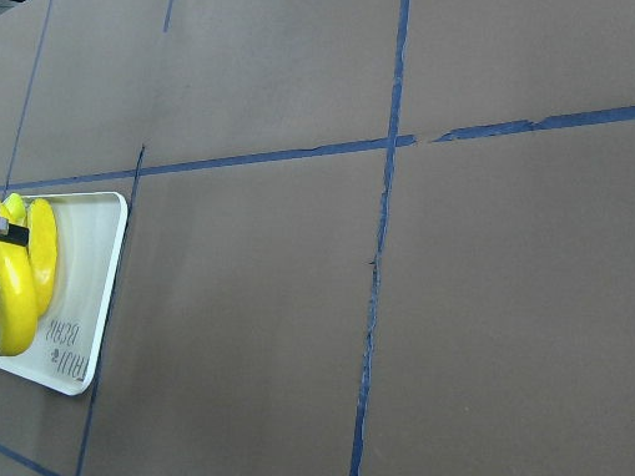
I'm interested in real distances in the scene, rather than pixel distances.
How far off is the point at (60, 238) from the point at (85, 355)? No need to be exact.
They're about 20 cm apart.
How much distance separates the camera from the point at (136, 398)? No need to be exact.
68 cm.
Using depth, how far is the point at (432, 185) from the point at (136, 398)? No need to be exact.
I get 43 cm.
